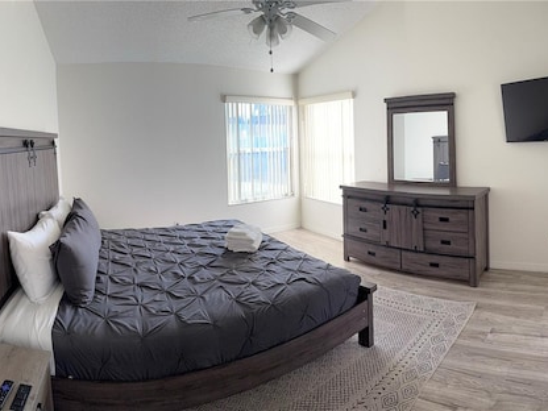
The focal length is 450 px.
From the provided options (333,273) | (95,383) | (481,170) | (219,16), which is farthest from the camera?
(481,170)

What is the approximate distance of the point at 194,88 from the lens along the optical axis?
556 centimetres

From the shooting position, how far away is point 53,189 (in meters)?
3.91

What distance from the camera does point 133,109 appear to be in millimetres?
5186

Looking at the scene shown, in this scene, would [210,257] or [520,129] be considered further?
[520,129]

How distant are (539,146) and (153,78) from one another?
4.10 m

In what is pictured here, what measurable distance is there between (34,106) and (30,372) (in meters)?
2.68

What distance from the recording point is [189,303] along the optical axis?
2.36 m

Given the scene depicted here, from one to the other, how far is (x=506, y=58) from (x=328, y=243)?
113 inches

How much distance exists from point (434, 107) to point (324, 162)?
1.95 meters

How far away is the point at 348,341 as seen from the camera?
9.85 ft

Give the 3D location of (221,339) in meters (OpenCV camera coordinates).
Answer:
(-0.25, 0.65, 2.19)

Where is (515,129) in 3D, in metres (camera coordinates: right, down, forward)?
(2.18, -0.68, 4.09)

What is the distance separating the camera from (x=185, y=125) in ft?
18.2

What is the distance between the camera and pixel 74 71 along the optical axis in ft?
15.9

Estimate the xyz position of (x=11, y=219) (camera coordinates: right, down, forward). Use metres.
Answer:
(-1.48, 0.08, 2.54)

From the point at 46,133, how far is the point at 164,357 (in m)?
2.58

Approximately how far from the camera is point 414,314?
3451 millimetres

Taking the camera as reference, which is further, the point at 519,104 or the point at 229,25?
the point at 229,25

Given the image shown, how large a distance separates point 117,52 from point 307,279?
352 centimetres

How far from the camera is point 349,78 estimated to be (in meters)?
5.54

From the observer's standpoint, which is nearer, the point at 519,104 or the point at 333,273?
the point at 333,273

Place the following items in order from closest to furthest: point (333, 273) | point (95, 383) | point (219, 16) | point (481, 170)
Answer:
point (95, 383) → point (333, 273) → point (219, 16) → point (481, 170)
